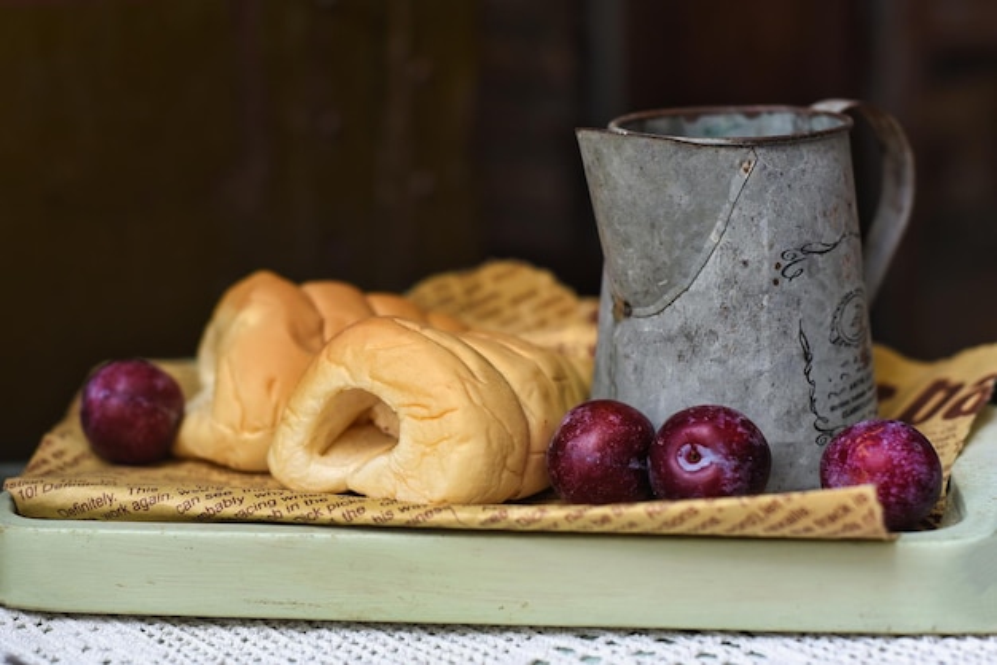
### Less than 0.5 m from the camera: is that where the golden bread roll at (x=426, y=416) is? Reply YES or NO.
NO.

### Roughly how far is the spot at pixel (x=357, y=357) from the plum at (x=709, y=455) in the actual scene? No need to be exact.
0.14 m.

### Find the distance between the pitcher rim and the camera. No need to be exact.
0.88 m.

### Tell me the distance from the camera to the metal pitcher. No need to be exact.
0.80 m.

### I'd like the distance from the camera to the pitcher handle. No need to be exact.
0.90 m.

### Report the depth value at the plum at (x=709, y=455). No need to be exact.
0.77 m.

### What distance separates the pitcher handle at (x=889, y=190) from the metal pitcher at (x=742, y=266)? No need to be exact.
0.12 m.

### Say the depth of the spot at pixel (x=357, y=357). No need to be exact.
0.81 m.

